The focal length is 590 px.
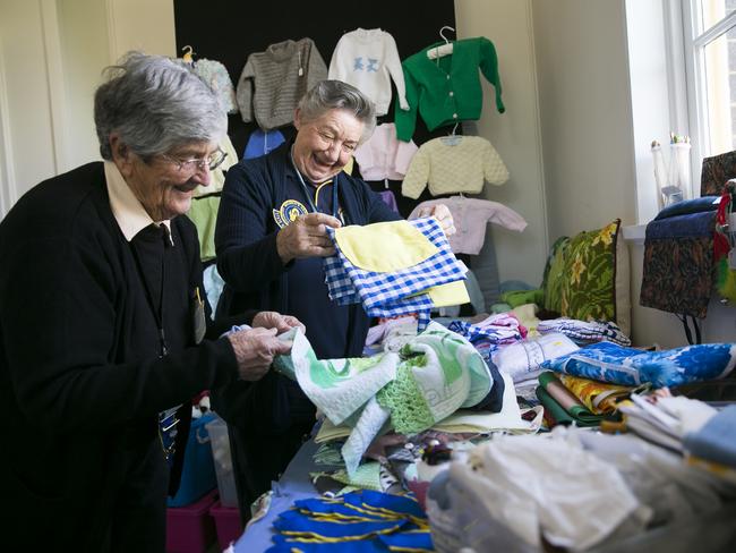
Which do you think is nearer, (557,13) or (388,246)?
(388,246)

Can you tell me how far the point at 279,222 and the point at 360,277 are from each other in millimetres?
371

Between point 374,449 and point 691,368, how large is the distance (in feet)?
2.06

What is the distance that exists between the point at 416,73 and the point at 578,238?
5.23 ft

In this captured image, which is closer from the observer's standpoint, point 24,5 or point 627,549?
point 627,549

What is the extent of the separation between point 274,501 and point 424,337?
507 mm

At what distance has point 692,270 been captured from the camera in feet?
5.55

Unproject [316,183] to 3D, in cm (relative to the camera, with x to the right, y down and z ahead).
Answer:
(-15, -28, 175)

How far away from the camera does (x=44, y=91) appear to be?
3.80 m

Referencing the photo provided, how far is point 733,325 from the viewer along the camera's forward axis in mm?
1646

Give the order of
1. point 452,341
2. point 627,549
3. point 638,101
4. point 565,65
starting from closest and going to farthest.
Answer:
point 627,549, point 452,341, point 638,101, point 565,65

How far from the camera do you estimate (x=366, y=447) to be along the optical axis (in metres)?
1.15

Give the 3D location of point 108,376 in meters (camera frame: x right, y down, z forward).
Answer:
(-0.45, 0.17, 1.01)

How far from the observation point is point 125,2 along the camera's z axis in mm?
4344

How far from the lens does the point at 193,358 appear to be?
1.08 meters

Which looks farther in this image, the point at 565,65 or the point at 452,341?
the point at 565,65

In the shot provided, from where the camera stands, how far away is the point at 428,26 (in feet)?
12.6

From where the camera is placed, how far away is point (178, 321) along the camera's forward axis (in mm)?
1365

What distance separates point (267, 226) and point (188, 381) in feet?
2.26

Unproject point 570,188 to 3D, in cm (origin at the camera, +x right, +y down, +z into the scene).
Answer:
(116, -50, 336)

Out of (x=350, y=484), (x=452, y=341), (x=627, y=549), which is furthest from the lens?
(x=452, y=341)

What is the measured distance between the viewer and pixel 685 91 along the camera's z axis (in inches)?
91.7

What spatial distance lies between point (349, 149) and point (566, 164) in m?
2.02
